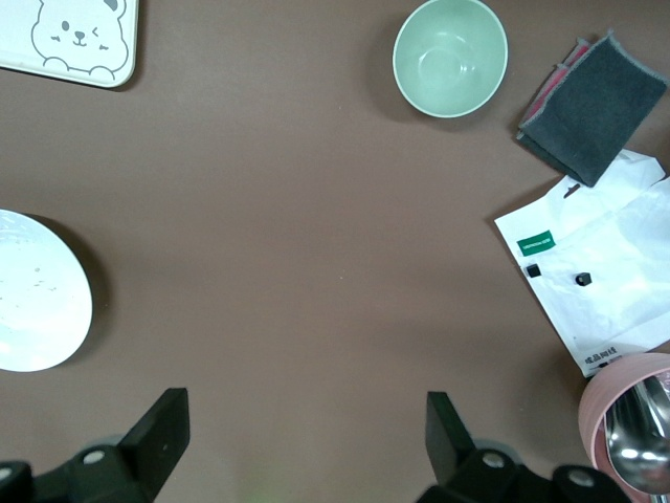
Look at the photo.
Prompt: Estimate how far from the lens point (x=175, y=149) is.
Response: 20.0 in.

Prompt: Which one is more distant from the lens: point (x=467, y=65) or point (x=380, y=291)?
Response: Point (x=380, y=291).

Prompt: What's the camera's distance to point (x=115, y=89)?
Response: 19.4 in.

Prompt: How far does point (x=159, y=216) lie from the point of view of this shot?
Response: 20.8 in.

